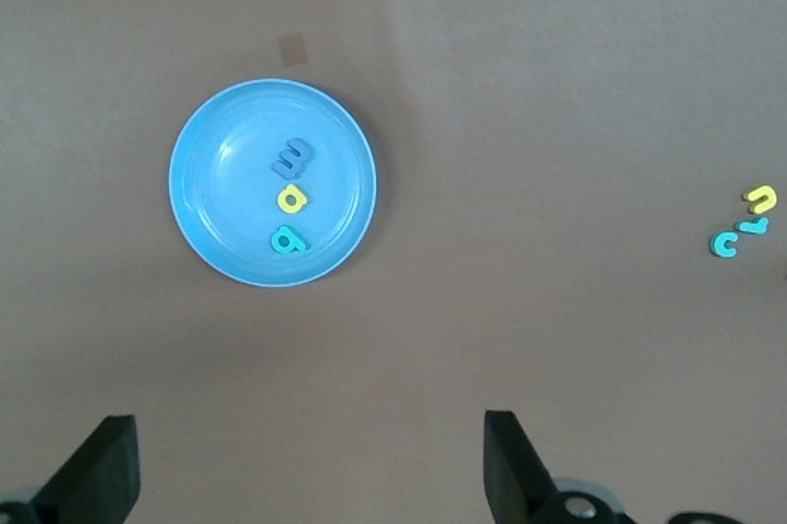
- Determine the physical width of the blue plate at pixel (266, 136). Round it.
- Approx. 20 centimetres
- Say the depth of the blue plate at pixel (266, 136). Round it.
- Approx. 57 centimetres
